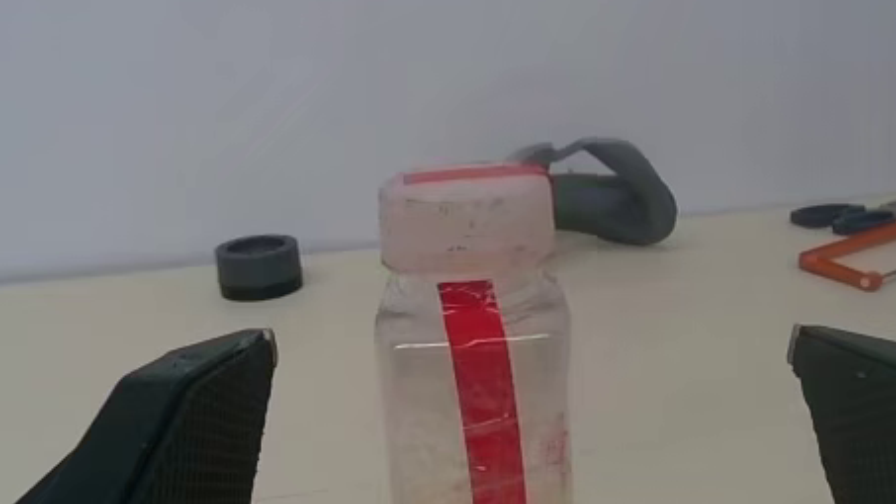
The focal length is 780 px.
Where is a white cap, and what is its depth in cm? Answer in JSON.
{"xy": [477, 218], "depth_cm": 15.3}
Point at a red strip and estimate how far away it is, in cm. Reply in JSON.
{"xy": [473, 317], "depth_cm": 15.7}
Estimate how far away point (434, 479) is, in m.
0.164
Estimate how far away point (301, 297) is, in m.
0.562
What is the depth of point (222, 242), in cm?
64.0
